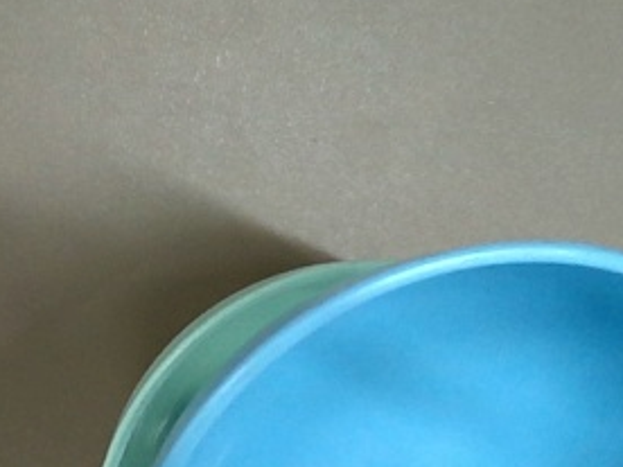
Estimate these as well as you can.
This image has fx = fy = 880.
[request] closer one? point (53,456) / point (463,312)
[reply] point (463,312)
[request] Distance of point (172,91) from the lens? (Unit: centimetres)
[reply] 24.0
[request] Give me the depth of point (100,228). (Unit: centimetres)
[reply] 23.8
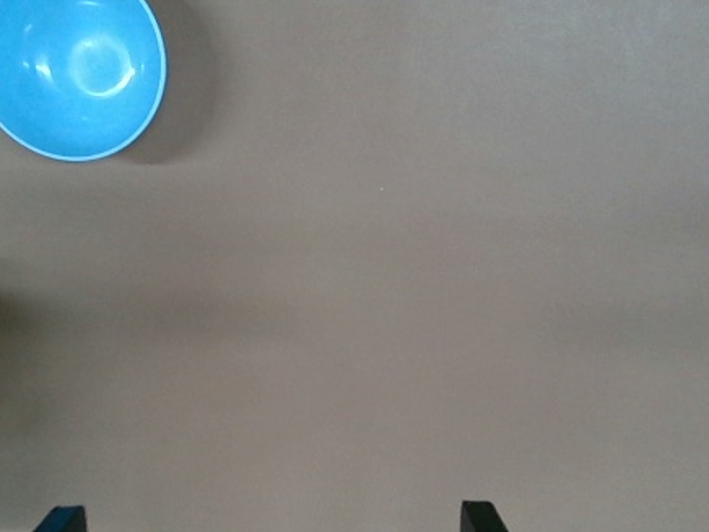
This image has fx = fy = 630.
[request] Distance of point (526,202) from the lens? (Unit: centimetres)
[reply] 50.3
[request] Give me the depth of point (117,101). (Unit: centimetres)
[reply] 45.6
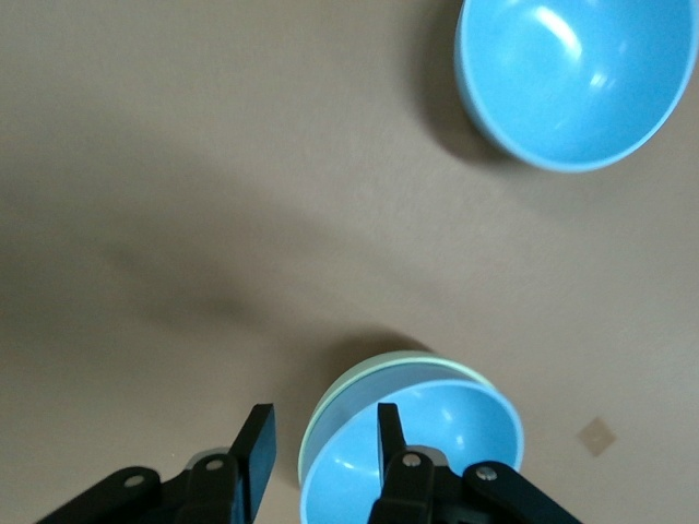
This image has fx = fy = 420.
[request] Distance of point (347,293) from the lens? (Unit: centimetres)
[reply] 28.4
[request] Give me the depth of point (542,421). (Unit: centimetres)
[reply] 32.4
